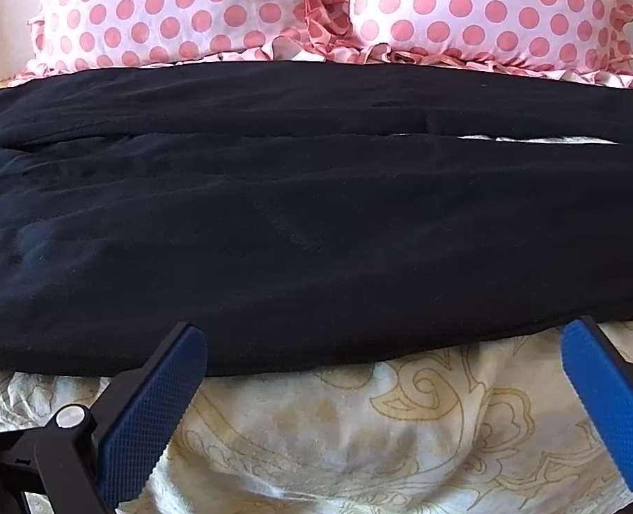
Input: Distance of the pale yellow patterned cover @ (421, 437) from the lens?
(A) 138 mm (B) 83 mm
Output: A
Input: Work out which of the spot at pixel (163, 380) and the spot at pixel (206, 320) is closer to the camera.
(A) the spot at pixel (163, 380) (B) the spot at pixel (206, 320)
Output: A
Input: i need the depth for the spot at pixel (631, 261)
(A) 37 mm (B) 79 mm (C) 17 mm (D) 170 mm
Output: D
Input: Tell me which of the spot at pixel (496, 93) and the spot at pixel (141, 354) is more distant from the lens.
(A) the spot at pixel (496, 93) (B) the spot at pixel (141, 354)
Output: A
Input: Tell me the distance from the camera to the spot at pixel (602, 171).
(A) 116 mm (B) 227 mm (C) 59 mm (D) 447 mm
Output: B
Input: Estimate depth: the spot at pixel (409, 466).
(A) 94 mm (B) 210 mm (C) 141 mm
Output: C
